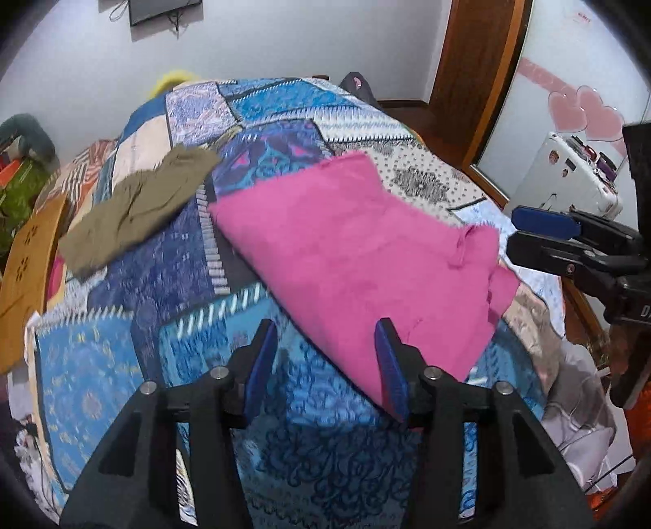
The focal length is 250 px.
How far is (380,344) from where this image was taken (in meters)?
0.106

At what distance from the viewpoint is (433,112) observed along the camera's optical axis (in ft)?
6.271

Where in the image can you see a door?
(472,61)

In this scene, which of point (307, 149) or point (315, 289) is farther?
point (307, 149)

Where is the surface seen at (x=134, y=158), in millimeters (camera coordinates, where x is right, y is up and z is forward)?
(-445, 239, 413)

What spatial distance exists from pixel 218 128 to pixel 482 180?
138.3cm

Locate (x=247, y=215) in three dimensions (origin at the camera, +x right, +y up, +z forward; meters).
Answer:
(-0.063, 0.038, 0.190)

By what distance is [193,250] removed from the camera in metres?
0.224

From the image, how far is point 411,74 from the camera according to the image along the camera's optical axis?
165.9 cm

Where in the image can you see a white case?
[570, 179]

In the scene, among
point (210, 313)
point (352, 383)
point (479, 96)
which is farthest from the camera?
point (479, 96)

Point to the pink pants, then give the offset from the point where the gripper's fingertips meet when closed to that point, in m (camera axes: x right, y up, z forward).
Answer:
(358, 252), offset (0.021, 0.041, 0.028)

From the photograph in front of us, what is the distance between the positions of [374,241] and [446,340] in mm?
79

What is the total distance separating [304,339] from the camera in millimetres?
146

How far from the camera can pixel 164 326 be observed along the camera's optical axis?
17.2 cm

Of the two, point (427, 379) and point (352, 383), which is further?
point (352, 383)

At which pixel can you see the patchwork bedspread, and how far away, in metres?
(171, 265), 0.213 metres

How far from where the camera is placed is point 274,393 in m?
0.127

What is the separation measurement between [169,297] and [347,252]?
0.160 m

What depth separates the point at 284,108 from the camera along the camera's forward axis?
445 millimetres

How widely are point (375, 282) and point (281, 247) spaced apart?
65 mm
